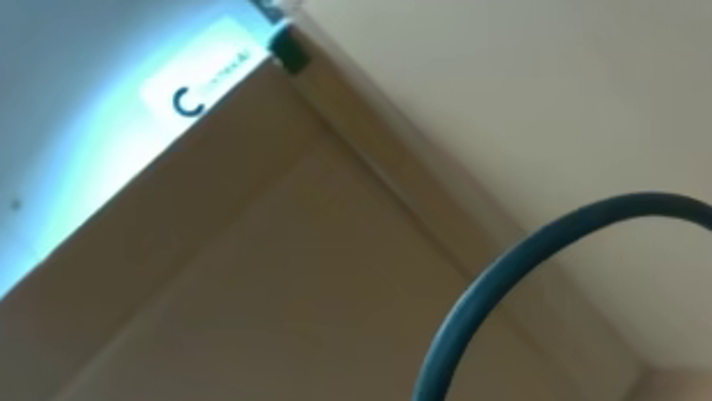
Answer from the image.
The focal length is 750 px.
Question: Of the cardboard box wall near (x=155, y=337) and the surface at (x=210, y=5), which sits deeper in the scene?
Answer: surface at (x=210, y=5)

Question: closer to camera: the surface at (x=491, y=40) or the surface at (x=374, y=102)?
Answer: surface at (x=491, y=40)

Question: Now find how far the surface at (x=102, y=134) is from the cardboard box wall near (x=155, y=337). I need it in inches. Just the number.
Answer: 57

Question: How far off is the surface at (x=637, y=323) from whoever took this picture (inches)? Just the number.
Answer: 42

Question: How far does the surface at (x=21, y=194) lie from the point of view of this shot (inches)? Just the number.
Answer: 90

Question: Need depth of the surface at (x=102, y=134) from the camera. I need it in inches. Just the number.
Answer: 92

Question: In the actual world, the surface at (x=374, y=102) is how far from the surface at (x=21, y=194) (inches)? Just the number.
Answer: 60

Question: Estimate the true distance between the surface at (x=637, y=323) and the surface at (x=210, y=5). I need it in inches. Just the number.
Answer: 70

